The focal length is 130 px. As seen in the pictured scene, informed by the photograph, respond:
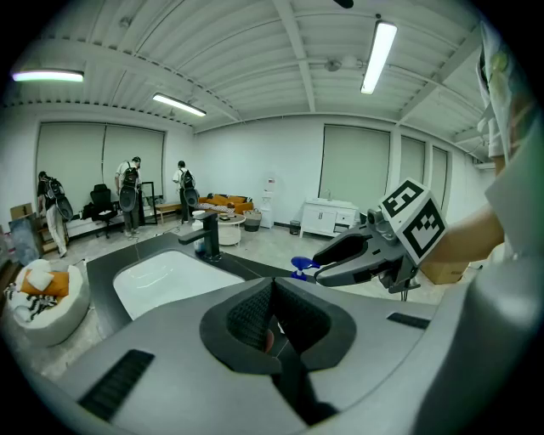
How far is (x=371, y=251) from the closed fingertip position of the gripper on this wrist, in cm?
12.7

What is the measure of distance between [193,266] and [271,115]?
12.149 feet

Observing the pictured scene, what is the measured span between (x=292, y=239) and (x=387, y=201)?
2.615 m

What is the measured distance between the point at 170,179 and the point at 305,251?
14.609 feet

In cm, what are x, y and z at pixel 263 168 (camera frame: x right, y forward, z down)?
(-20.9, 329.1, -127.6)

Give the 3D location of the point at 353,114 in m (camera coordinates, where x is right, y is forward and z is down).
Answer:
(1.866, 2.181, -2.349)

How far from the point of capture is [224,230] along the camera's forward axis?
2004 millimetres

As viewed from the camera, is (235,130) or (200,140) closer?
(235,130)

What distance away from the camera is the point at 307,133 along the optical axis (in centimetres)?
279.8

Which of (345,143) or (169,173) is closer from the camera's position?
(345,143)

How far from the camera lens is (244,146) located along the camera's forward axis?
10.989 ft

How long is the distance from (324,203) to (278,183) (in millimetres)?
1315

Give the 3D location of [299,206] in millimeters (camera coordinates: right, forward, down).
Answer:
(704, 3193, -241)

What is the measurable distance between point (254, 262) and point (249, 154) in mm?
3482

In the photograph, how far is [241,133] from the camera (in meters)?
3.303

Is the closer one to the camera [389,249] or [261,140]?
[389,249]

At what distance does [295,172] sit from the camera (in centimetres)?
307.4

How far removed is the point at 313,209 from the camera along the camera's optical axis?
8.486 ft

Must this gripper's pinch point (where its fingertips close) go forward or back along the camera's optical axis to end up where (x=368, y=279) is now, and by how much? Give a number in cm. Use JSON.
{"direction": "forward", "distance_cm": 3.0}

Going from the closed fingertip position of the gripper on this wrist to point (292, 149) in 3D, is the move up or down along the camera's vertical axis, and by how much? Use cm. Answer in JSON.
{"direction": "up", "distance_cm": 174.5}

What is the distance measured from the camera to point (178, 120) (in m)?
3.039

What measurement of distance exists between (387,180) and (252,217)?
3439 mm

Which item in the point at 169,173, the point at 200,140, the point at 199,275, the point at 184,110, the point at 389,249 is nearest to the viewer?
the point at 389,249

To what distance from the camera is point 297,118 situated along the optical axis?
9.133 ft

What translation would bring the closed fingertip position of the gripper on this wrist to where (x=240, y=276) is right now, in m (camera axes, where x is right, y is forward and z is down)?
(-0.115, 0.295, 0.151)

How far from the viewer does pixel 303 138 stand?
9.369 ft

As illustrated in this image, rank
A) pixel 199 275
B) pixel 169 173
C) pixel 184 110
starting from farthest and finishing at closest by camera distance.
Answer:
pixel 169 173 → pixel 184 110 → pixel 199 275
